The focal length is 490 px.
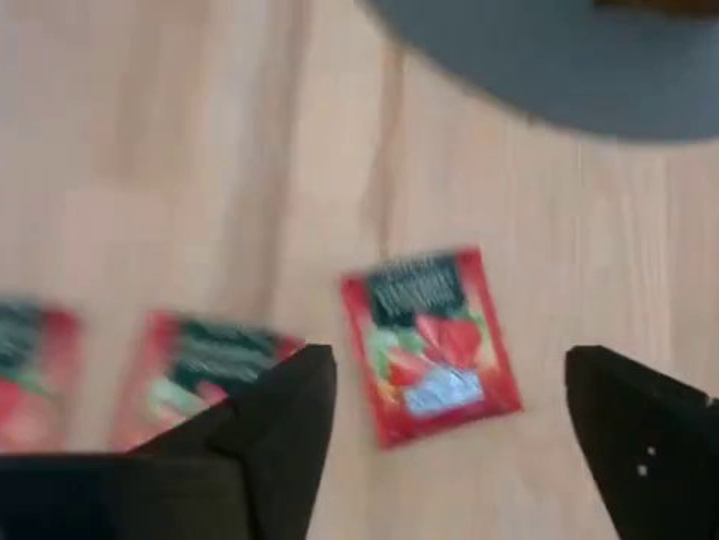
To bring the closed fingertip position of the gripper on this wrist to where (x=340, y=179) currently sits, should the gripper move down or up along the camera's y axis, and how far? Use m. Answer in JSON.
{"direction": "up", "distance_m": 0.060}

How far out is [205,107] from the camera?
0.227 m

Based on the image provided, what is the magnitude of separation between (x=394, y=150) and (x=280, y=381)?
0.547ft

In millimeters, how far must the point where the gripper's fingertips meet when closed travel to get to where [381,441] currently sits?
110

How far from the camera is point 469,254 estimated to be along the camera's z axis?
0.719 feet

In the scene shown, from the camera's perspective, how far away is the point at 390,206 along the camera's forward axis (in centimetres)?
22.2

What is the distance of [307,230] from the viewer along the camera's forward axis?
0.218 metres

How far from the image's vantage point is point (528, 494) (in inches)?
7.96

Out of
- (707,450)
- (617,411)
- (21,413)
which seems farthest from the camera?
(21,413)

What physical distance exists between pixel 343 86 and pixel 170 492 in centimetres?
21.7

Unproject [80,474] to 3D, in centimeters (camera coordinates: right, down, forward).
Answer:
(-2.0, 1.5, 3.6)

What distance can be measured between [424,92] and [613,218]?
111mm

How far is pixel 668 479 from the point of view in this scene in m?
0.066

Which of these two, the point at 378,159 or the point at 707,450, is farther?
the point at 378,159

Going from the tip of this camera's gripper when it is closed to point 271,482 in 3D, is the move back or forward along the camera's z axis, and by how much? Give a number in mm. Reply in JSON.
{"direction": "back", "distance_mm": 40}

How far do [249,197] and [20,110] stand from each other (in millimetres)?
104

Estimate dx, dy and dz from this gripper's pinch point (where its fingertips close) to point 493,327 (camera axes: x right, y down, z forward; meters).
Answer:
(0.040, 0.008, 0.106)

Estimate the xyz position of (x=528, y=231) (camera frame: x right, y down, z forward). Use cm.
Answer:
(8.0, -1.8, 22.3)

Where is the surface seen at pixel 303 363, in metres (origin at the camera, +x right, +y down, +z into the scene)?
(-0.010, 0.017, 0.089)

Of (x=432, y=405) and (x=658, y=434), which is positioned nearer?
(x=658, y=434)

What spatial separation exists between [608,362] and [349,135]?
0.170m

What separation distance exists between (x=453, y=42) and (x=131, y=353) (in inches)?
8.12

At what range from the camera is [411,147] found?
0.749 feet

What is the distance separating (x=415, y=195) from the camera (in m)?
0.224

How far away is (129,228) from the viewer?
21.5 centimetres

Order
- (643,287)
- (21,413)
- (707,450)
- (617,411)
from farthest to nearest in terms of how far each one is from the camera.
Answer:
(643,287) → (21,413) → (617,411) → (707,450)

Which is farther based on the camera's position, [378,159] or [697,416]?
[378,159]
